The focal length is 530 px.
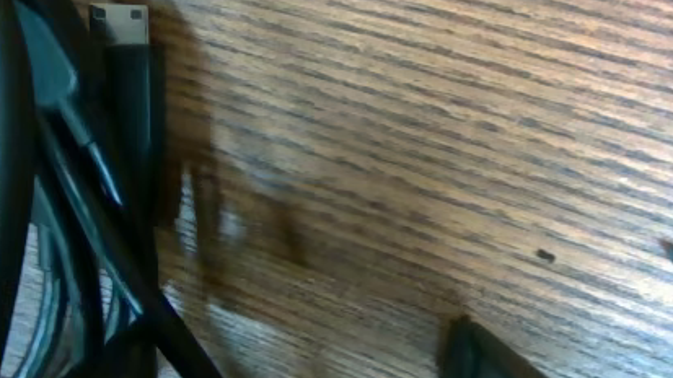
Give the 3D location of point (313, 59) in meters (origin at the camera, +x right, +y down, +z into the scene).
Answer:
(-0.004, -0.023, 0.093)

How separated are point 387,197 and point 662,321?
0.05 meters

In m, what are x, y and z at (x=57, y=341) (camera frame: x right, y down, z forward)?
(-0.058, 0.032, 0.109)

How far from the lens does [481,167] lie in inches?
3.63

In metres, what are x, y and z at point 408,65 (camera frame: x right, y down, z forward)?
(0.012, -0.021, 0.090)

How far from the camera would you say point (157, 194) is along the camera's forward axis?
0.10m

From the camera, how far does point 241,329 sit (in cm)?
11.0

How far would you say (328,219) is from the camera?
0.10 metres

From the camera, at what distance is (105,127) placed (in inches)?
3.45

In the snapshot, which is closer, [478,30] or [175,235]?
[478,30]

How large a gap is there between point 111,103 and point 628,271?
0.09 m

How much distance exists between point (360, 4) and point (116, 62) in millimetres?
46

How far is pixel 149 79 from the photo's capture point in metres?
0.09

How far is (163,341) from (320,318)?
0.101 feet

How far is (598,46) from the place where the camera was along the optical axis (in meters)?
0.08

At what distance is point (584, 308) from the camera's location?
0.310 ft

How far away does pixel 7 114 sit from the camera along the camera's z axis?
6.7cm

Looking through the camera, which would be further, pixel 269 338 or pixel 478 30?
pixel 269 338

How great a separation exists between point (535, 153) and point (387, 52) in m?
0.03
